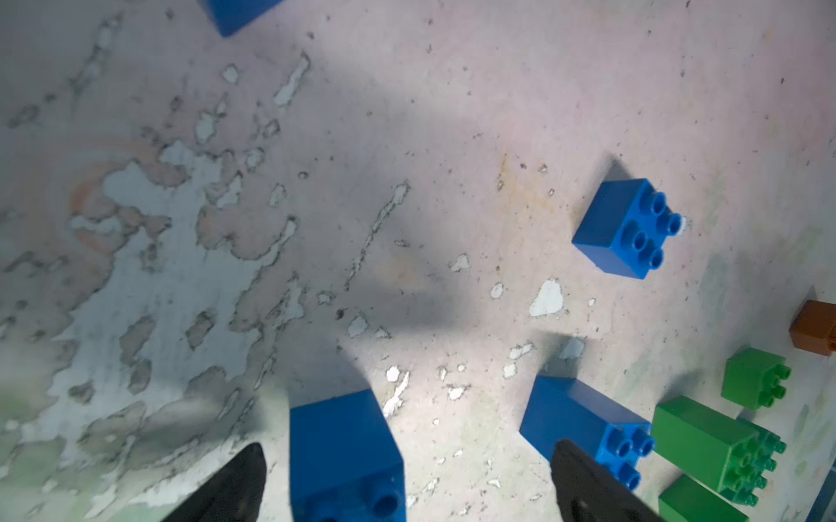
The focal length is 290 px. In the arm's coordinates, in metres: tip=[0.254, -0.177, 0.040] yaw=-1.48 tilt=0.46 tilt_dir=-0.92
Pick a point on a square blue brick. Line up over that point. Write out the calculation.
Square blue brick: at (344, 456)
Going straight down, the gripper lands at: (383, 396)
Error right in the image ≈ -0.021 m
Error up in the image ≈ 0.002 m
Image right, in the arm's axes = (cos(yaw), sin(yaw)) = (cos(-1.48), sin(-1.48)) = (0.091, -0.996)
Image up, in the arm's axes = (-sin(yaw), cos(yaw)) = (0.996, 0.091)
Move = error right × image right + error up × image up = -0.021 × (0.091, -0.996) + 0.002 × (0.996, 0.091) = (0.000, 0.021) m
New position = tip + move = (0.254, -0.177) + (0.000, 0.021) = (0.254, -0.156) m
Length of the move = √(0.000² + 0.021²) = 0.021 m
Lined up already (within 0.02 m)? 0.021 ≥ 0.02, so no
